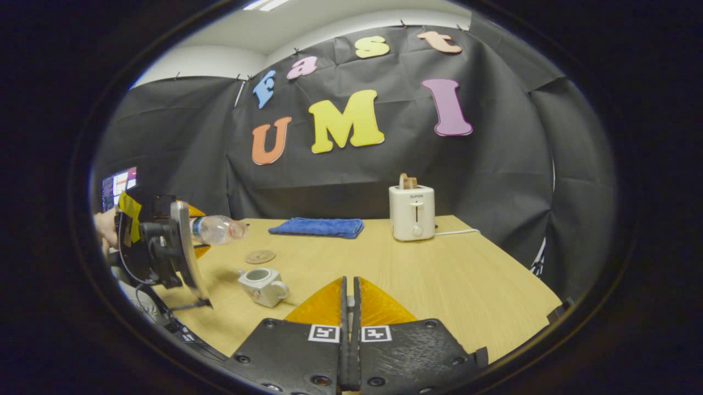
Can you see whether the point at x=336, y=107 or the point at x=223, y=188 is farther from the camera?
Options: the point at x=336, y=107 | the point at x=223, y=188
the point at x=223, y=188

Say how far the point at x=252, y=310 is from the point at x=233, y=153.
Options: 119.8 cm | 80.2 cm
119.8 cm

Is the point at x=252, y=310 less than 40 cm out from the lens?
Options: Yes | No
Yes

